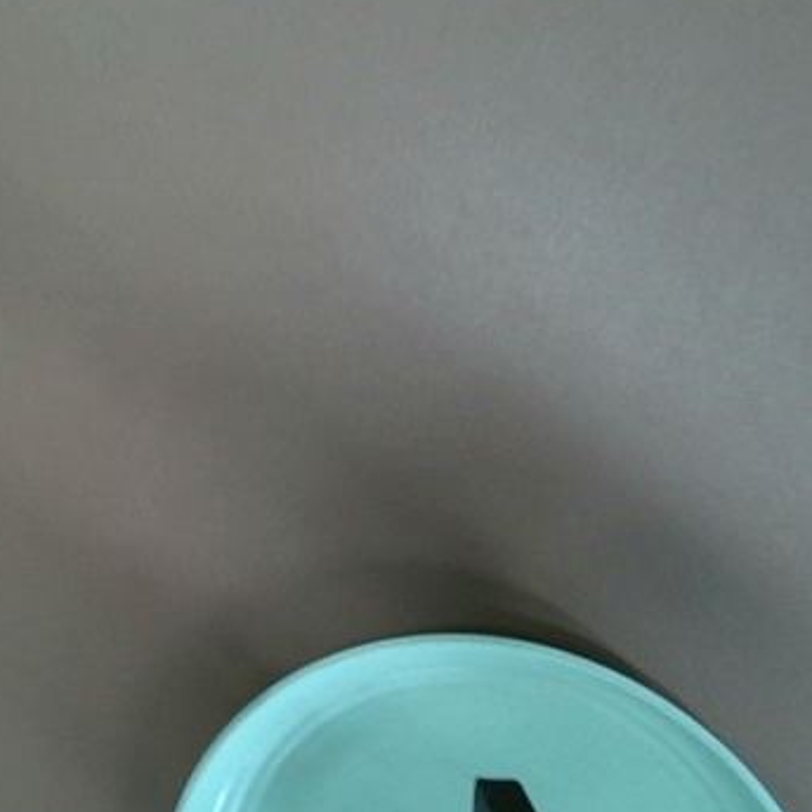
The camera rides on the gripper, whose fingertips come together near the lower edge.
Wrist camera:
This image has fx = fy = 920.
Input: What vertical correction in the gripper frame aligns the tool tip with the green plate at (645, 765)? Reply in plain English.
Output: The gripper should go 1.7 inches down.
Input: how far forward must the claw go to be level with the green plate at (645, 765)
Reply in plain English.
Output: About 4.0 inches along the axis.
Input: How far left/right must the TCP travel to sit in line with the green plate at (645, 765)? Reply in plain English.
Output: Maybe 4.8 inches to the right.
